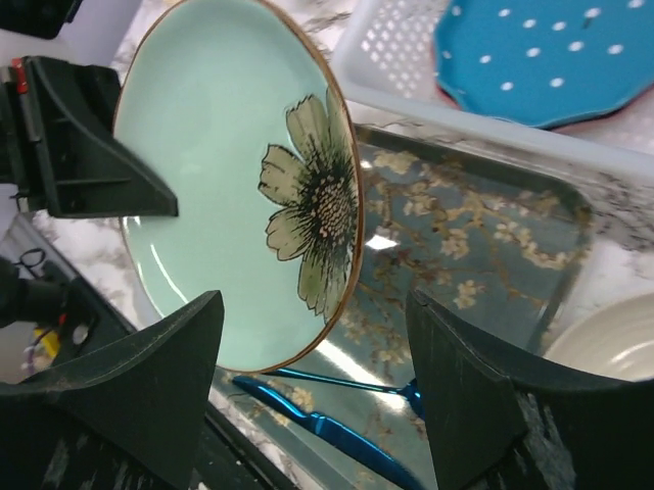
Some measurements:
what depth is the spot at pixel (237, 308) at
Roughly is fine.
234 mm
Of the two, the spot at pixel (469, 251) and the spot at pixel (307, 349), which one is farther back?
the spot at pixel (469, 251)
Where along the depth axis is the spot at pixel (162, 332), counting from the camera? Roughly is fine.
102 mm
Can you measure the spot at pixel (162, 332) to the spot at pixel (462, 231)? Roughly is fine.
289 mm
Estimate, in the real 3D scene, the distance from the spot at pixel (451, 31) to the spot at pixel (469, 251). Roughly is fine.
205 mm
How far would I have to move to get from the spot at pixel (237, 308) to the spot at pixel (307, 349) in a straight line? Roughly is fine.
59 mm
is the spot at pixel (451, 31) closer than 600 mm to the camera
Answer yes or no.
yes
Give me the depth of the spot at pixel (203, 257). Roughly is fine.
253 mm
